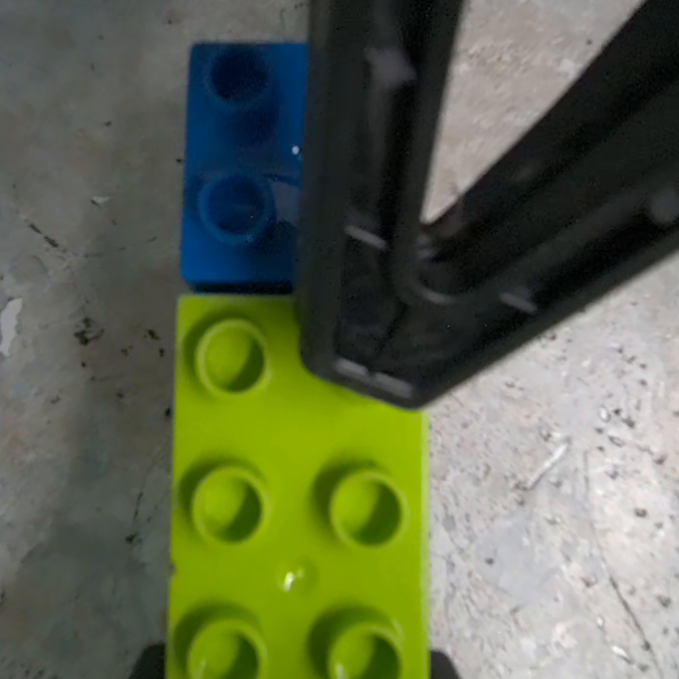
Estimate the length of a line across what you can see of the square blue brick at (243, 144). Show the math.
Real size ≈ 3.3 cm
Endpoints: (238, 290), (248, 43)
Size in the image = √((248 - 238)² + (290 - 43)²) = 247 px
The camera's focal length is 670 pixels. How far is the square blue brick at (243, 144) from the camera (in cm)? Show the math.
Distance from the camera = focal length · real size / size in the image = 670 · 3.3 / 247 = 9.0 cm
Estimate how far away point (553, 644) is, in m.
0.132
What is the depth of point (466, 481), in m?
0.137
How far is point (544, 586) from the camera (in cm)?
13.4
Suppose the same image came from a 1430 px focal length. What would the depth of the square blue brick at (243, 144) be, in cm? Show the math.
Distance from the camera = focal length · real size / size in the image = 1430 · 3.3 / 247 = 19.1 cm
